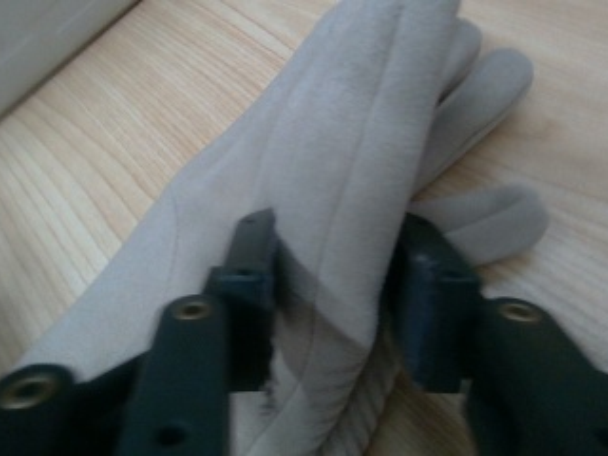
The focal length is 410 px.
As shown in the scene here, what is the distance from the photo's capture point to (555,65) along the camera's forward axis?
13.3 centimetres

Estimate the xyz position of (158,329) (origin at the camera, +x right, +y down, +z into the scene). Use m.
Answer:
(-0.023, 0.016, 0.064)

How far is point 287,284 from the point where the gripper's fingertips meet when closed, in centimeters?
2.7

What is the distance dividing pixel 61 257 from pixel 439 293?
14.2 cm

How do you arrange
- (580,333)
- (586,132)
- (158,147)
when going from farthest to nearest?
(158,147) > (586,132) > (580,333)

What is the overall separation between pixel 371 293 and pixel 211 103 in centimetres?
11.8

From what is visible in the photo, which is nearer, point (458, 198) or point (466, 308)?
point (466, 308)

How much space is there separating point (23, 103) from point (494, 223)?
22.8 cm

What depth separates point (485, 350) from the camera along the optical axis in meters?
0.07

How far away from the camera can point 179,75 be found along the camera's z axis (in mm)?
182

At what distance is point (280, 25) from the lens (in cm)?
17.8

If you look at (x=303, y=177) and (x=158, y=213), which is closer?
(x=303, y=177)

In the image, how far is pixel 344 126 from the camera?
86 millimetres

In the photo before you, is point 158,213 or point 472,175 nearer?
point 472,175

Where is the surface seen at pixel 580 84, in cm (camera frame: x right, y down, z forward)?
(8.4, -4.4, 12.8)

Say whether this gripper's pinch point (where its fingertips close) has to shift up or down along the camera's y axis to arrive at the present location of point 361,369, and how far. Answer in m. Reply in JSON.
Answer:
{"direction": "down", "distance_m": 0.023}

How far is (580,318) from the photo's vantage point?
100 millimetres

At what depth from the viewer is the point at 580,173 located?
115 mm

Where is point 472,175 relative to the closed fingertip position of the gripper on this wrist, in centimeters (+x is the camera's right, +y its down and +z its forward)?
(4.1, -2.1, 0.2)

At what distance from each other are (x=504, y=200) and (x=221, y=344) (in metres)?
0.07

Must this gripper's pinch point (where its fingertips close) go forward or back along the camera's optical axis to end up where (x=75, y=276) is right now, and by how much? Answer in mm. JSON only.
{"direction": "forward", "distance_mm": 35}

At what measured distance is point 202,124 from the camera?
0.539ft

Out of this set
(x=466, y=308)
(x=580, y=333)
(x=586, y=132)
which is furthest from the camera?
(x=586, y=132)

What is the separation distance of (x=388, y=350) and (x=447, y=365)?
1.7cm

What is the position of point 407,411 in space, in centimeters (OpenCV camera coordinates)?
(2.4, 4.2, 9.6)

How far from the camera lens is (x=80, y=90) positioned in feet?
0.65

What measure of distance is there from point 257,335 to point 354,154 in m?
0.04
